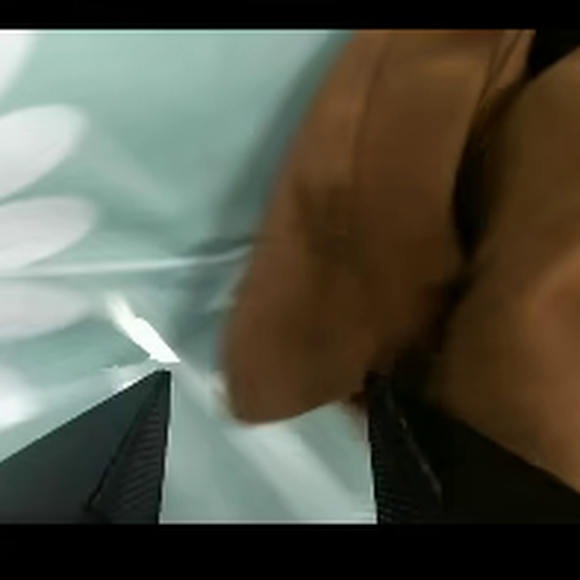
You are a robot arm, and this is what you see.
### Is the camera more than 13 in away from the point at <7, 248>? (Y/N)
N

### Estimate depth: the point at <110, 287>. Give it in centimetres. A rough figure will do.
Approximately 16 cm.

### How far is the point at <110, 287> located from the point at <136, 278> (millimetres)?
Straight line: 6 mm.

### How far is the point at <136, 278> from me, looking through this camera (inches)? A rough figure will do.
The point at <136, 278> sits about 6 in away.

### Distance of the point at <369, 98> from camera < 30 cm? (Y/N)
Y

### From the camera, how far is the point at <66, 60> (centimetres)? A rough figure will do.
Somewhere near 13 cm.

